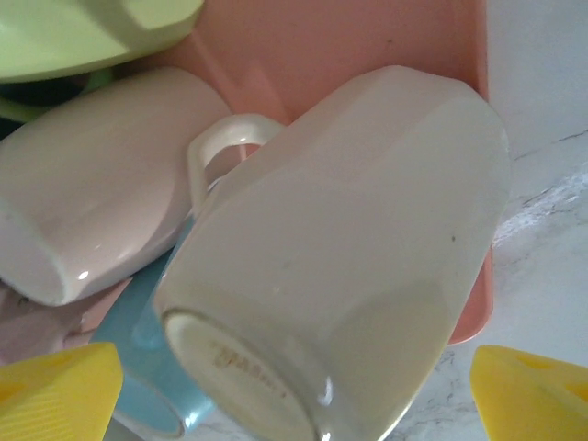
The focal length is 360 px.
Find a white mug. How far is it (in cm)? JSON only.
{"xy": [313, 291], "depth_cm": 6.9}
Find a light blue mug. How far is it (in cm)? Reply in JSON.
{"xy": [160, 399], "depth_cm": 14.6}
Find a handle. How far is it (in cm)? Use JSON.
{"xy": [250, 128], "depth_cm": 15.3}
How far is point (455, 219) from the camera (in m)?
0.09
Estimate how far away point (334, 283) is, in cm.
7.0
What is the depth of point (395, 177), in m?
0.09
